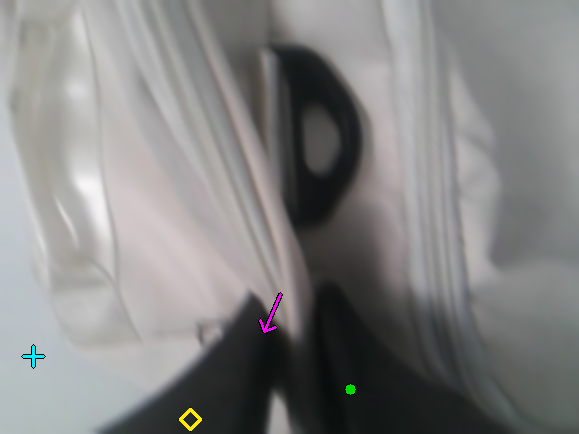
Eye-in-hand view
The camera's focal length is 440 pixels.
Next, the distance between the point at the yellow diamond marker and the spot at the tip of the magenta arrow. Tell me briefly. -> About 31 mm.
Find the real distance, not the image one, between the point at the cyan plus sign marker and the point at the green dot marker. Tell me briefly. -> Straight line: 221 mm.
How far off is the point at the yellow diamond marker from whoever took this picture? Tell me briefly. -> Around 62 mm.
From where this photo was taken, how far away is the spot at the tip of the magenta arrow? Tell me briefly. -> 91 mm, roughly.
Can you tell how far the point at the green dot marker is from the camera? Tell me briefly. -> Estimated at 70 mm.
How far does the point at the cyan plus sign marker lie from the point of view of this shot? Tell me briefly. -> 233 mm or so.
